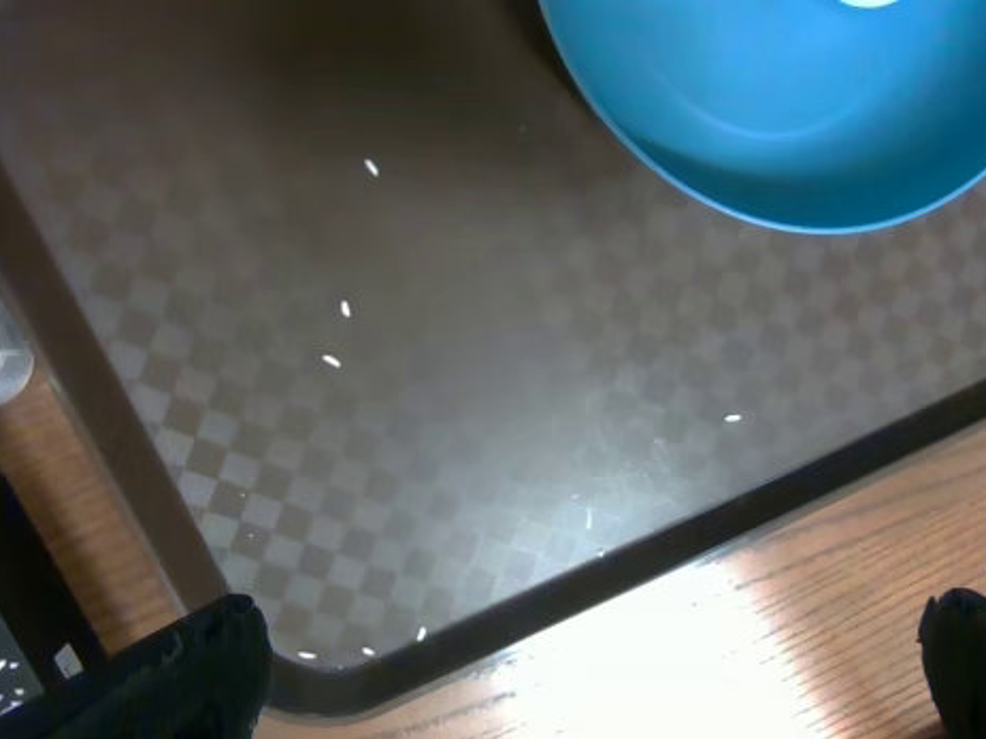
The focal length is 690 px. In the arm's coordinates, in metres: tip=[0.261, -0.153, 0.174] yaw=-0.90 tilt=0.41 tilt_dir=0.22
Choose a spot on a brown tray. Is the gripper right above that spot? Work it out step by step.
Brown tray: at (461, 380)
Going straight down, the gripper lands at: (502, 429)
Offset right in the image ≈ -0.016 m
Offset up in the image ≈ 0.019 m
Image right, in the arm's axes = (cos(yaw), sin(yaw)) = (cos(-0.90), sin(-0.90)) = (0.622, -0.783)
Image up, in the arm's axes = (-sin(yaw), cos(yaw)) = (0.783, 0.622)
Move = offset right × image right + offset up × image up = -0.016 × (0.622, -0.783) + 0.019 × (0.783, 0.622) = (0.005, 0.024) m
Target = tip + move = (0.261, -0.153) + (0.005, 0.024) = (0.266, -0.129) m
Distance to move = √(0.005² + 0.024²) = 0.025 m
Lined up (within 0.02 m)? 0.025 ≥ 0.02, so no
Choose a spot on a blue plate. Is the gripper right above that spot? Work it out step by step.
Blue plate: at (825, 113)
Going straight down, the gripper lands at: (502, 429)
Offset right in the image ≈ 0.129 m
Offset up in the image ≈ 0.129 m
Image right, in the arm's axes = (cos(yaw), sin(yaw)) = (cos(-0.90), sin(-0.90)) = (0.622, -0.783)
Image up, in the arm's axes = (-sin(yaw), cos(yaw)) = (0.783, 0.622)
Move = offset right × image right + offset up × image up = 0.129 × (0.622, -0.783) + 0.129 × (0.783, 0.622) = (0.181, -0.021) m
Target = tip + move = (0.261, -0.153) + (0.181, -0.021) = (0.442, -0.174) m
Distance to move = √(0.181² + (-0.021)²) = 0.182 m
Lined up (within 0.02 m)? 0.182 ≥ 0.02, so no
